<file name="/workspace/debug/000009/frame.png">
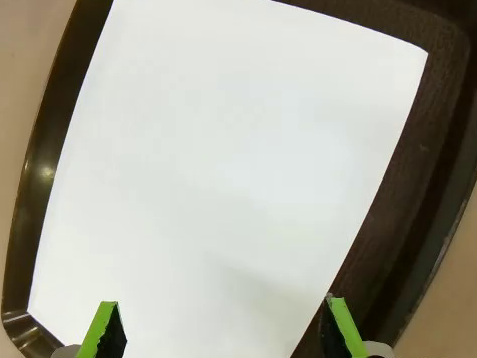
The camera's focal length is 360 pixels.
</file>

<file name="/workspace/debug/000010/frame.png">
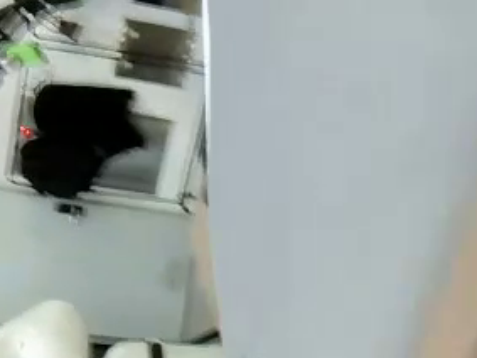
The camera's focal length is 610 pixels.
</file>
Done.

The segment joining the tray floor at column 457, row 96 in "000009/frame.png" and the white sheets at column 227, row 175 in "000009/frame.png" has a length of 6 in.
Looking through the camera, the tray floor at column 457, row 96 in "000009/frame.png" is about 7 in away.
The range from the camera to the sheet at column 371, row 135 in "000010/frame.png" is 6 in.
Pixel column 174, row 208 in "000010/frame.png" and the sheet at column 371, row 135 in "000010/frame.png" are 199 in apart.
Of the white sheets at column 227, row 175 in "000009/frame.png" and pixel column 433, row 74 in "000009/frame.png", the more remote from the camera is the white sheets at column 227, row 175 in "000009/frame.png".
